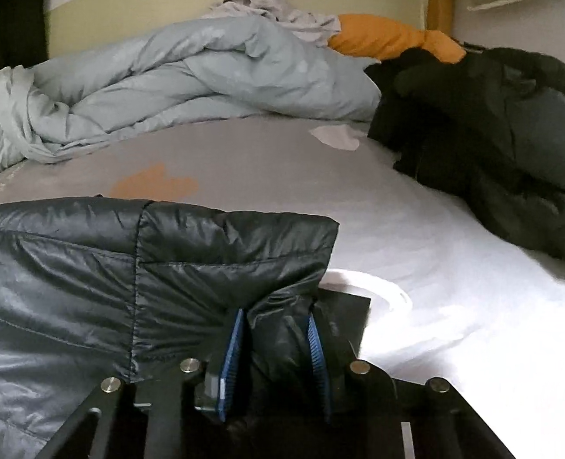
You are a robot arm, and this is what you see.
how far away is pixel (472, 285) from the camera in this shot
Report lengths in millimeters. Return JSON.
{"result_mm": 168}
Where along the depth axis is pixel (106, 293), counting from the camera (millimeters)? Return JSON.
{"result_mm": 121}
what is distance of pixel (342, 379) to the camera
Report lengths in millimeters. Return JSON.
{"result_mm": 66}
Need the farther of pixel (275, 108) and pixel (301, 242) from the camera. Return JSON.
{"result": "pixel (275, 108)"}
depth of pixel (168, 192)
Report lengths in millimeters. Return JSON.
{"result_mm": 293}
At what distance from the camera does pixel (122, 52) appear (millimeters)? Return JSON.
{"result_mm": 405}
